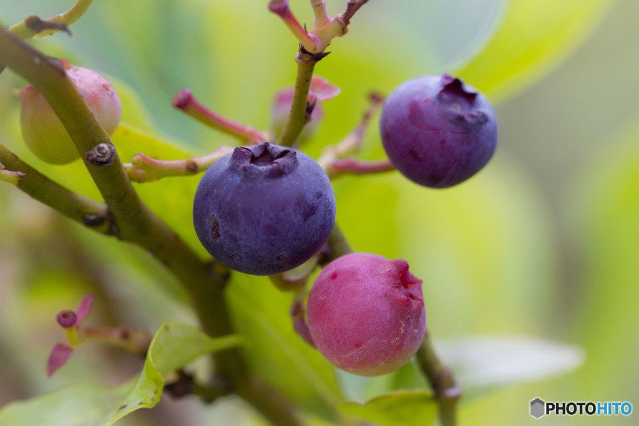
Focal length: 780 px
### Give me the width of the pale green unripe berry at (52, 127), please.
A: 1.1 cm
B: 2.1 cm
A

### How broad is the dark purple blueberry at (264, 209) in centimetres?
1.3 cm

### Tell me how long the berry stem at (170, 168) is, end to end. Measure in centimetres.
1.1 cm

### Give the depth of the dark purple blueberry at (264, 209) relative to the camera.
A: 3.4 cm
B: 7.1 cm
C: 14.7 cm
B

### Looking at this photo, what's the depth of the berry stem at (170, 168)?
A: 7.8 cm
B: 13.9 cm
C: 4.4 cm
A

